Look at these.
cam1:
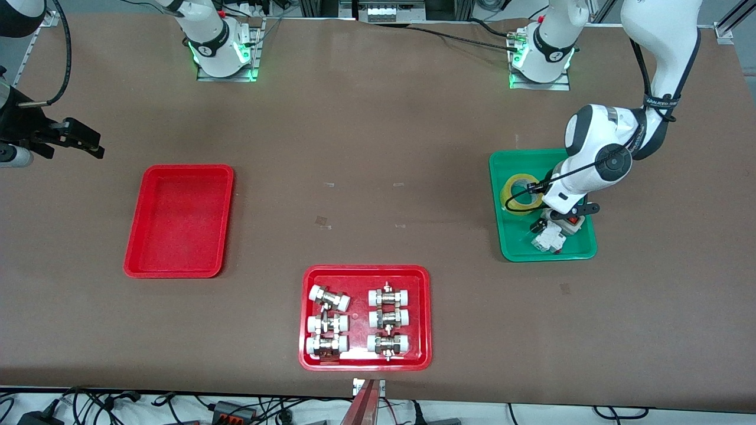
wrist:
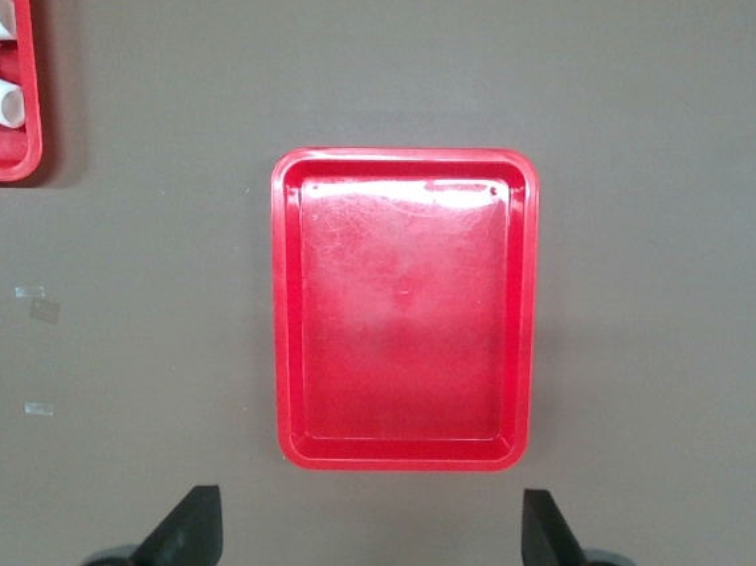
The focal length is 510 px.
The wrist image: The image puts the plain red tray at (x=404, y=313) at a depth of 55 cm.
